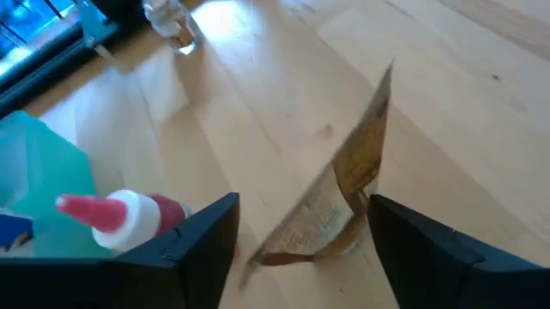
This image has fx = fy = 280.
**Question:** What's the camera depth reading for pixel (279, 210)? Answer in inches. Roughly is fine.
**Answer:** 8 inches

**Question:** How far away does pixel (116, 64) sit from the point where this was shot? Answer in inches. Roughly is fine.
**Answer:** 14 inches

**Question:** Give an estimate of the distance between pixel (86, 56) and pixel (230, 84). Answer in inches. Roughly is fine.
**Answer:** 10 inches

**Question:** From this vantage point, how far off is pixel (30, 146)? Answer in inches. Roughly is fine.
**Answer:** 9 inches

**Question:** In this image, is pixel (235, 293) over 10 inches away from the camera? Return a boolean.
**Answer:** False

